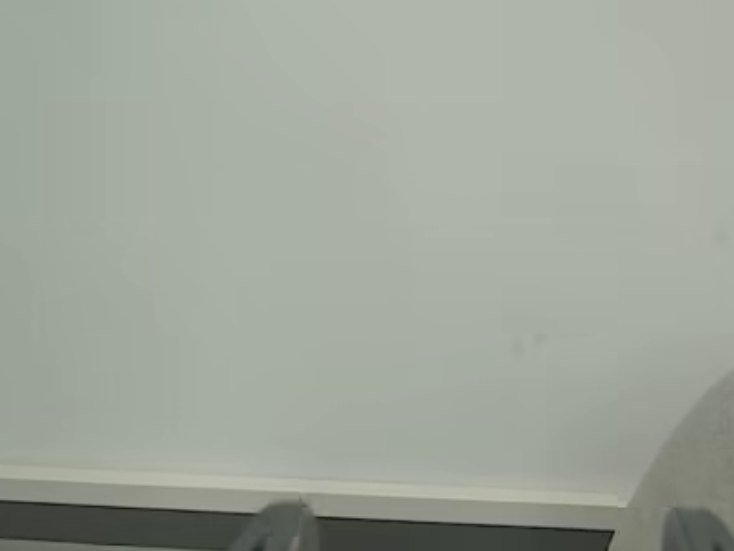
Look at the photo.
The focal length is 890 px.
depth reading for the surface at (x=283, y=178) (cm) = 56.3
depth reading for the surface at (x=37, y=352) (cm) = 64.5
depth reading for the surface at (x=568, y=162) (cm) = 52.7
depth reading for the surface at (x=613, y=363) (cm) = 57.1
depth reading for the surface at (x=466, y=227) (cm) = 55.4
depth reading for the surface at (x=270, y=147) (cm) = 55.8
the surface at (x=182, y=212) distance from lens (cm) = 58.4
